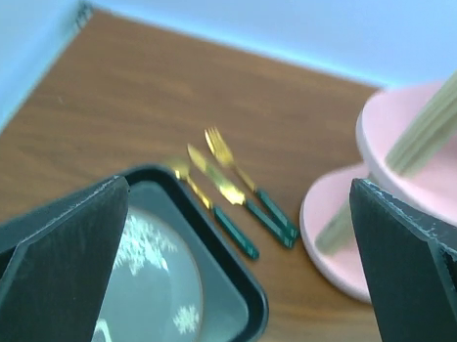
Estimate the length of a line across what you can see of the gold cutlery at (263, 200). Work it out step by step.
Physical size ≈ 20.1 cm
Opposite edges: (206, 130), (294, 239)
Size in the image = √((294 − 206)² + (239 − 130)²) = 140 px
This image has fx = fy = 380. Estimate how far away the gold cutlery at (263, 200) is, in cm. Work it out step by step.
Depth = focal length × physical size ÷ size in the image = 380 × 20.1 ÷ 140 = 54.6 cm
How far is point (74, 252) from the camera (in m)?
0.103
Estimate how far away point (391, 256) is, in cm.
10.5
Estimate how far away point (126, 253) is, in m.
0.402
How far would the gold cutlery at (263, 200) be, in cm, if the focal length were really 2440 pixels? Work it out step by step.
Depth = focal length × physical size ÷ size in the image = 2440 × 20.1 ÷ 140 = 350.3 cm
